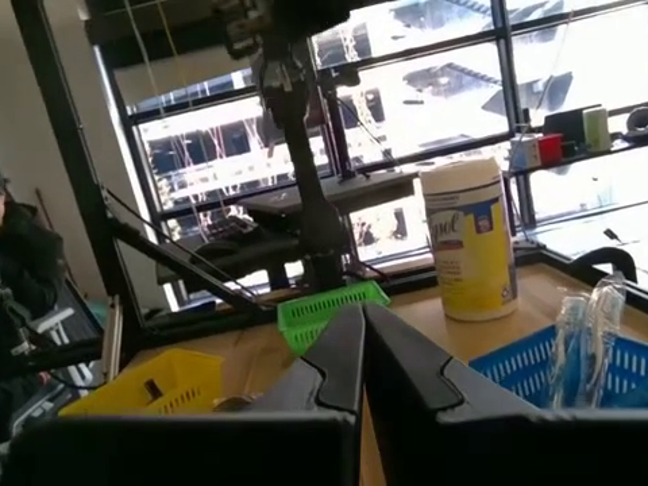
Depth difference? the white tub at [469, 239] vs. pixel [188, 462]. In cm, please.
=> By about 52cm.
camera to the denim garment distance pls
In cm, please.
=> The camera can't see the denim garment from here.
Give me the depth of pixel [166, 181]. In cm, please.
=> I'd estimate 350cm.
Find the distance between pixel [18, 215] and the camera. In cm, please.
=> 153cm from the camera.
